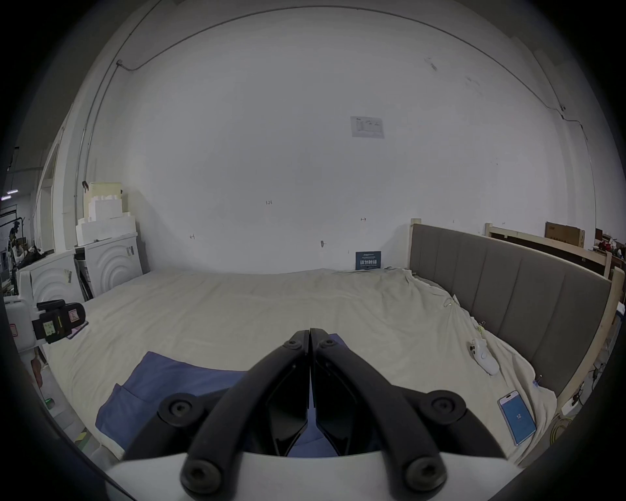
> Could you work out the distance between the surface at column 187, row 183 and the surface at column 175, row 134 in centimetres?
Roughly 48 centimeters.
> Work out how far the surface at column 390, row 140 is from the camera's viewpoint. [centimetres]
Roughly 102 centimeters.
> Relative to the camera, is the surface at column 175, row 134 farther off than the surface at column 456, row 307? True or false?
True.
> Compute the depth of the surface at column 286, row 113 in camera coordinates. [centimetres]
Roughly 100 centimeters.
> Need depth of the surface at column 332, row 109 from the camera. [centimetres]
Roughly 99 centimeters.
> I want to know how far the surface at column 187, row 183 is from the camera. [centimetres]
Roughly 112 centimeters.
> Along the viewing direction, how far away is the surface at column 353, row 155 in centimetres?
Roughly 106 centimeters.
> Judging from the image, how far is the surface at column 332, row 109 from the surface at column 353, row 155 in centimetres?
Roughly 35 centimeters.
